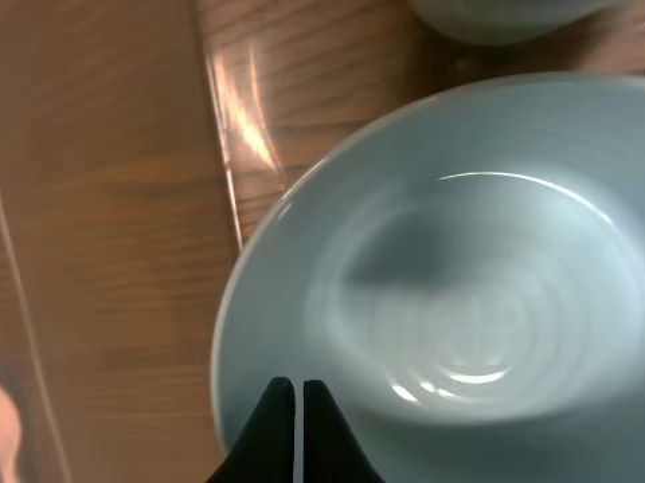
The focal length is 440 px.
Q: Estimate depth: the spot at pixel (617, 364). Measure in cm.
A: 12.1
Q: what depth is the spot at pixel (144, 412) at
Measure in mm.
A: 179
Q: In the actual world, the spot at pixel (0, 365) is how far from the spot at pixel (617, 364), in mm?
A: 241
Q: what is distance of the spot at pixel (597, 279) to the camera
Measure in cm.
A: 12.0
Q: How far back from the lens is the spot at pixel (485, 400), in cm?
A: 13.1
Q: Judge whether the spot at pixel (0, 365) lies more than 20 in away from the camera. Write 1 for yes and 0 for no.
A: 0
